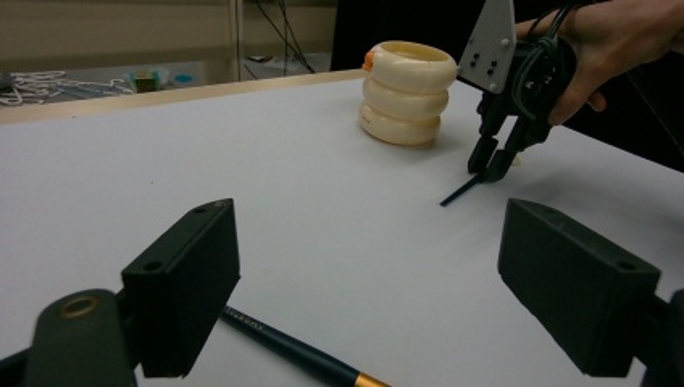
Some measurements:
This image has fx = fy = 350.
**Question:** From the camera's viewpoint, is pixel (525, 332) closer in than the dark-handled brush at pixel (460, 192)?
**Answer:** yes

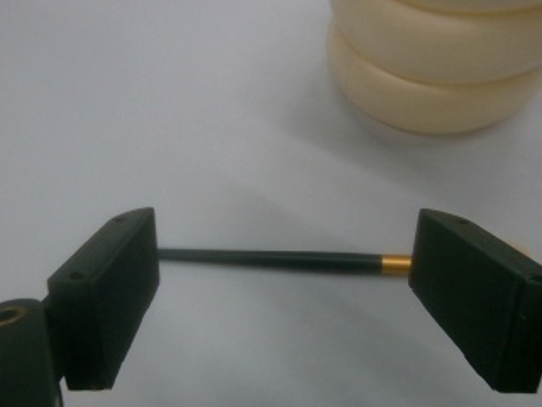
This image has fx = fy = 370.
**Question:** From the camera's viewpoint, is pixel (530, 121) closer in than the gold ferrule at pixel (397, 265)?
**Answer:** no

